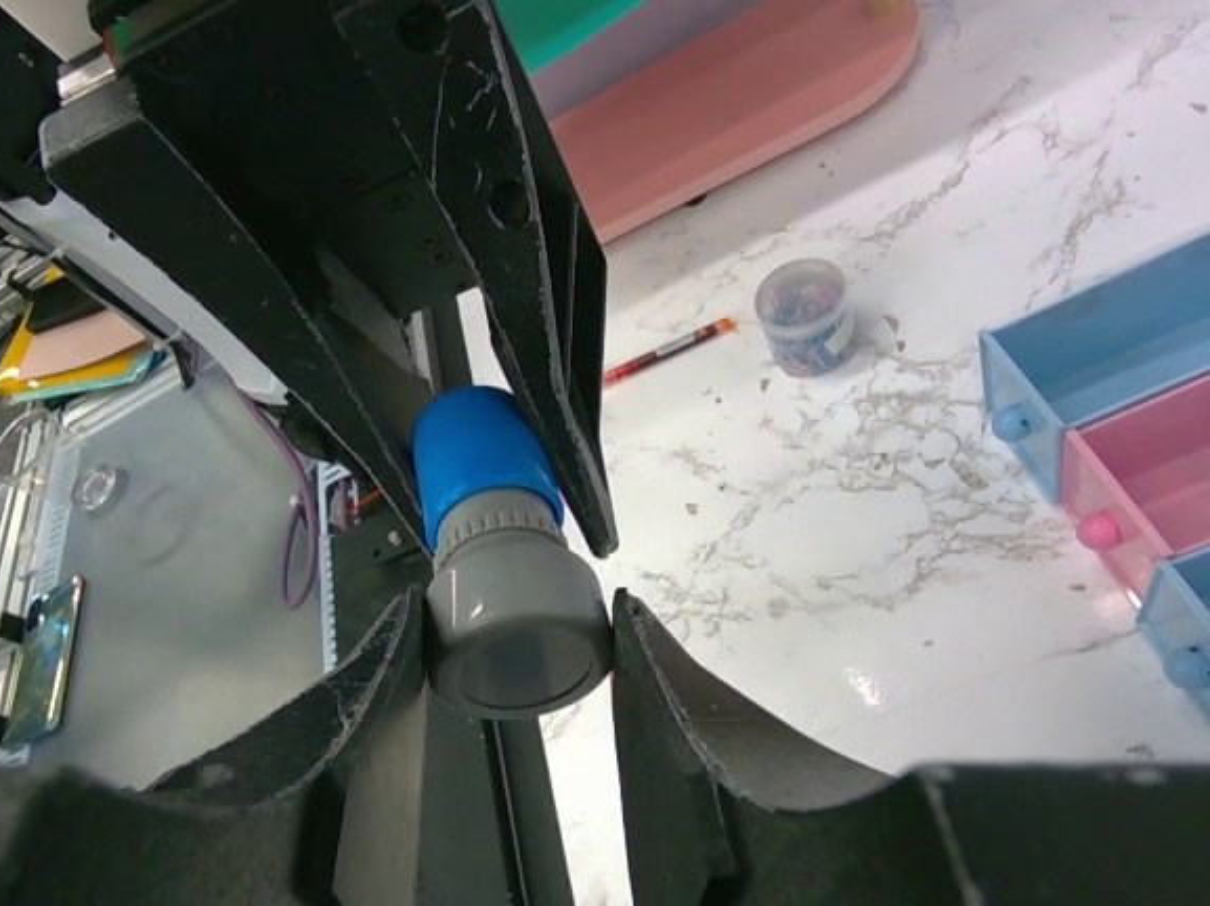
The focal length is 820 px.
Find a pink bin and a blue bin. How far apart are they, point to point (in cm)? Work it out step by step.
Pink bin: pixel (1137, 466), depth ≈ 42.9 cm
Blue bin: pixel (1122, 340), depth ≈ 45.9 cm
Difference in the image plane ≈ 7.4 cm
Depth difference = 45.9 - 42.9 = 3.0 cm
Straight-line distance = sqrt(difference in the image plane^2 + depth difference^2) = sqrt(7.4^2 + 3.0^2) = 8.0 cm
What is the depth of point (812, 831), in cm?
4.4
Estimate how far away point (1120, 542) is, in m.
0.390
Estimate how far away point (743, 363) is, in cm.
58.9
